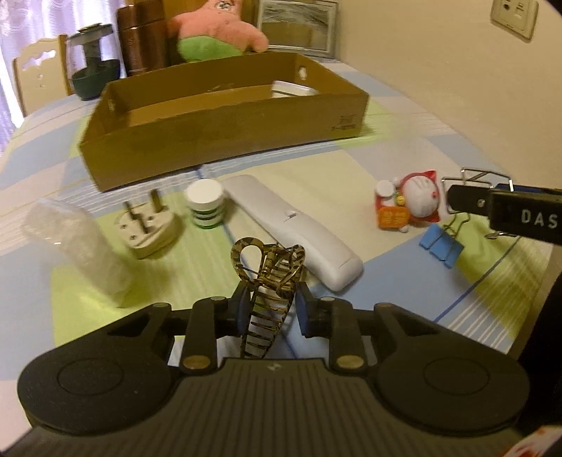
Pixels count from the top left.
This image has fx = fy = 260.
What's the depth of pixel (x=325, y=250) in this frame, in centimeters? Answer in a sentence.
From the viewpoint of this photo, pixel (x=325, y=250) is 18.8 cm away.
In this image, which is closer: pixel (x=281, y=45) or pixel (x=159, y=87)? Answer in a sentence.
In this photo, of pixel (x=281, y=45) and pixel (x=159, y=87), the one closer to the camera is pixel (x=159, y=87).
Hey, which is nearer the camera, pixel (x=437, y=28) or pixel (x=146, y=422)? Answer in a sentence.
Of pixel (x=437, y=28) and pixel (x=146, y=422), the camera is closer to pixel (x=146, y=422).
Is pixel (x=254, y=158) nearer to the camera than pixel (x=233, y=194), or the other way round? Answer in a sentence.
Pixel (x=233, y=194) and pixel (x=254, y=158) differ in depth, and the closer of them is pixel (x=233, y=194).
